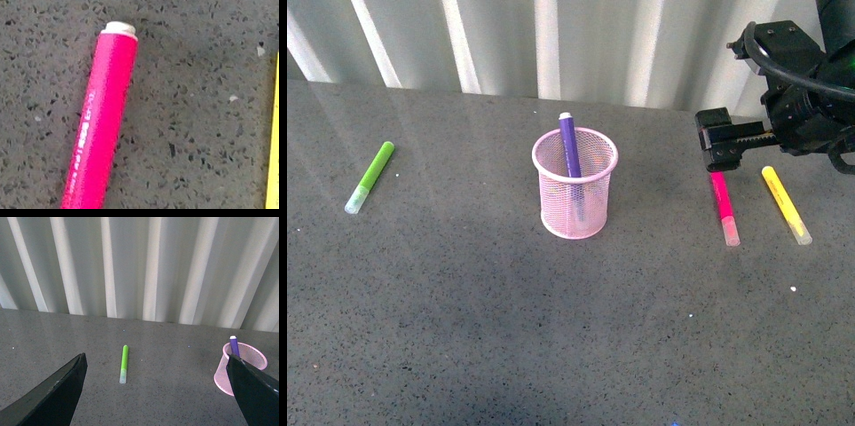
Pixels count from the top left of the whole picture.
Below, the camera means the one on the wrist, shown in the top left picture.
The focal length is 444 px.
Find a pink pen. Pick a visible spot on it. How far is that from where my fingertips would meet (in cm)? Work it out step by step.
Where the fingertips would meet: pixel (110, 168), depth ≈ 10.0 cm
Pink pen: pixel (97, 157), depth ≈ 16.2 cm
Forward = object depth - fingertip depth = 16.2 - 10.0 = 6.2 cm
Right of the fingertips ≈ 0.0 cm
Down from the fingertips ≈ 1.0 cm
Distance = sqrt(forward^2 + right^2 + down^2) = sqrt(6.2^2 + 0.0^2 + 1.0^2) = 6.3 cm
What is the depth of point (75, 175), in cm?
16.3
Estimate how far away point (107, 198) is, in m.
0.17
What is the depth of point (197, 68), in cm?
17.7
